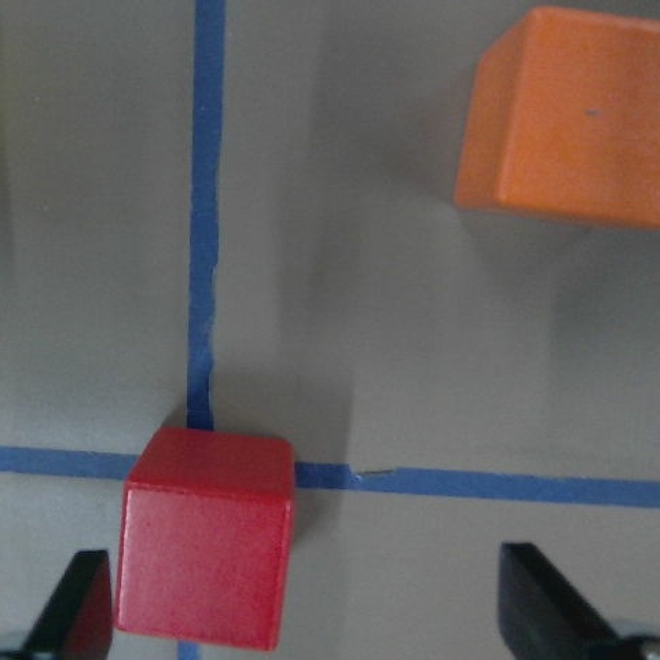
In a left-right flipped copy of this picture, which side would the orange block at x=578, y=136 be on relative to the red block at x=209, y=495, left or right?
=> left
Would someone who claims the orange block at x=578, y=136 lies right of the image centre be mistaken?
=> no
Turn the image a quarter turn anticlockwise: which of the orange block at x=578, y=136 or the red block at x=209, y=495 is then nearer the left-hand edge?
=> the orange block
